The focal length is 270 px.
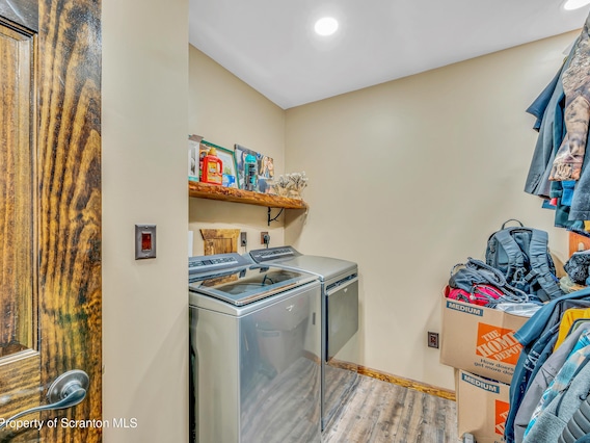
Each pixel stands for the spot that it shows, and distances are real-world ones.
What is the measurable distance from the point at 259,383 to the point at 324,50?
208 centimetres

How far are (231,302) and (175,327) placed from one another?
238 mm

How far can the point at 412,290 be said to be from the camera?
224cm

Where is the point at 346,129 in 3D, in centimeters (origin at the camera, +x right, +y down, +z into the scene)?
(48, -86, 252)

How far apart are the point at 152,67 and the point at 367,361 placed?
8.49 ft

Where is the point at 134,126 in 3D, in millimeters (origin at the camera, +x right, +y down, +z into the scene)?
(-551, -326, 911)

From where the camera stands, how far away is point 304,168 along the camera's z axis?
8.94 ft

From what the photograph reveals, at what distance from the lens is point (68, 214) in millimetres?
578

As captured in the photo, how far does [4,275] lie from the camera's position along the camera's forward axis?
498 millimetres

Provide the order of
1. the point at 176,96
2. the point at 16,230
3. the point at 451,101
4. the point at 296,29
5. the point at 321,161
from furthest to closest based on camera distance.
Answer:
the point at 321,161 > the point at 451,101 > the point at 296,29 > the point at 176,96 > the point at 16,230

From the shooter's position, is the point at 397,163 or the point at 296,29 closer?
the point at 296,29

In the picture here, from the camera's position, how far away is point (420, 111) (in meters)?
2.23

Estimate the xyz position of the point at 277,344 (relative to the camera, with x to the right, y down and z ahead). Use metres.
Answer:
(-0.08, 0.58, 1.26)

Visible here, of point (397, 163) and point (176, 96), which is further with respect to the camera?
point (397, 163)

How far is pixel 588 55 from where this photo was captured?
86 centimetres

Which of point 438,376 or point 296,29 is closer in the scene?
point 296,29

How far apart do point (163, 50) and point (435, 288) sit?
7.55 ft

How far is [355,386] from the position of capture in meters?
2.23

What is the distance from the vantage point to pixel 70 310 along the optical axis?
1.91 ft

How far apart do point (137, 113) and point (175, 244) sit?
1.61ft

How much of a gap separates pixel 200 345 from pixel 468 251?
6.44 feet

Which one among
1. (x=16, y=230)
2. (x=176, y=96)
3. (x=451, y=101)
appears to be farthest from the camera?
(x=451, y=101)

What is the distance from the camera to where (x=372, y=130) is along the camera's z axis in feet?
7.89
